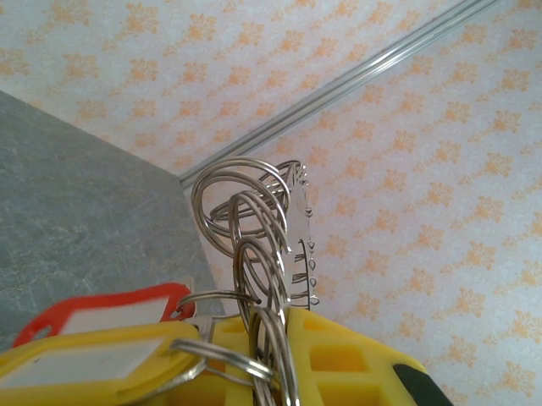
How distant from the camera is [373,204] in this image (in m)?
0.74

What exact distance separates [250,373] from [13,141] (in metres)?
0.54

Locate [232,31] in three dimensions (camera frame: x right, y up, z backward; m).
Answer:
(-0.060, 0.302, -0.580)

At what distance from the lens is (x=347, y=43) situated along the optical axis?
0.72 metres

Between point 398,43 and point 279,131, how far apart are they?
344 millimetres

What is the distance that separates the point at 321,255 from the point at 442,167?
32.4cm

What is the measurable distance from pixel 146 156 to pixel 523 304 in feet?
2.72

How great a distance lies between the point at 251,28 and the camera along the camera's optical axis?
1.927ft

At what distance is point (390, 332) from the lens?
67.6 centimetres

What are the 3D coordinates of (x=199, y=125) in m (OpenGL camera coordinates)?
(-0.154, 0.179, -0.761)

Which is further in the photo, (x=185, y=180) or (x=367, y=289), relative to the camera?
(x=185, y=180)

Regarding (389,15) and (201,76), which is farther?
(389,15)

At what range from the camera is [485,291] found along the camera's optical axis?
2.084 ft

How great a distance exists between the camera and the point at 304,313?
0.09 m

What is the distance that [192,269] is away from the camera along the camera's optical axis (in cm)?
71.3

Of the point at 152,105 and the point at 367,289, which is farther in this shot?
the point at 367,289

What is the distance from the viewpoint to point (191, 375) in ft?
0.20
